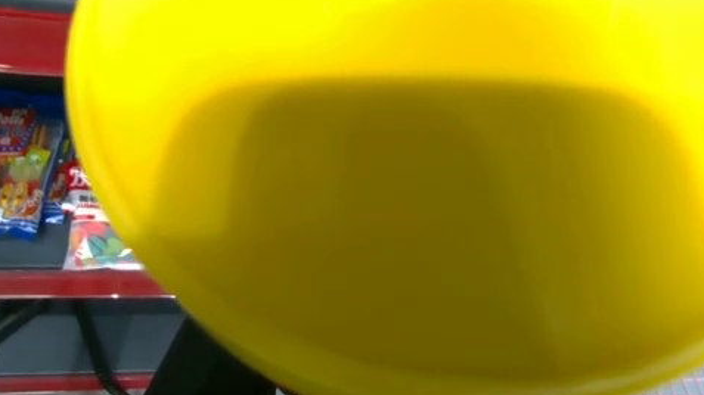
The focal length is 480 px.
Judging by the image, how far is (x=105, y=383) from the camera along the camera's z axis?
899mm

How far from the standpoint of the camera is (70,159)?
668 mm

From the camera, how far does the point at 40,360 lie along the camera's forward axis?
0.901 metres

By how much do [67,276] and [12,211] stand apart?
0.111 metres

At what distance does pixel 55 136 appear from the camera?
67.6 centimetres

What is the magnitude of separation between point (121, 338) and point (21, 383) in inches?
7.71

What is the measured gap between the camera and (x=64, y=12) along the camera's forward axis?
0.294 meters

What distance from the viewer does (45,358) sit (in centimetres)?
90.3

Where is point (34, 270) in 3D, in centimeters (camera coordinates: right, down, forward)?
(-41.5, 9.6, 60.1)

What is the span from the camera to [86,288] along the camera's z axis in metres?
0.632

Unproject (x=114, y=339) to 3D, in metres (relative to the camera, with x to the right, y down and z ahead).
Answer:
(-0.485, 0.292, 0.946)

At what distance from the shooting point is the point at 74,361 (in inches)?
35.86

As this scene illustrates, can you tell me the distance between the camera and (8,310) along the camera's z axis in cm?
89.6

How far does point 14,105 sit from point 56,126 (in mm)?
68

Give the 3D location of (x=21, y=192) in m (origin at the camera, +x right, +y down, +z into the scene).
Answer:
(-0.445, -0.007, 0.619)

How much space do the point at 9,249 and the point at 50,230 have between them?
5.4 cm
